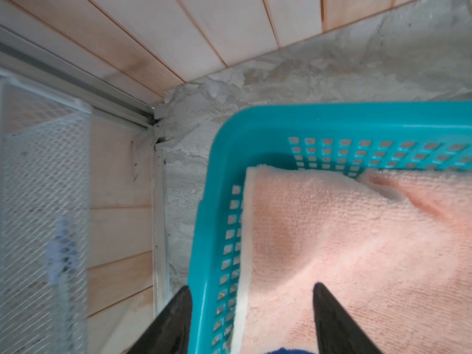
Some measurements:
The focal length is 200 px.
Question: side-to-side offset of the pink towel at (x=421, y=246) from fingertips
Reply in plain English.
Answer: The side offset from the fingertips to the pink towel at (x=421, y=246) works out to 117 millimetres to the right.

Question: In the direction the gripper is pointing, how far off is the pink towel at (x=421, y=246)? Reply in plain English.
Answer: The approach-axis offset between the TCP and the pink towel at (x=421, y=246) is 39 millimetres.

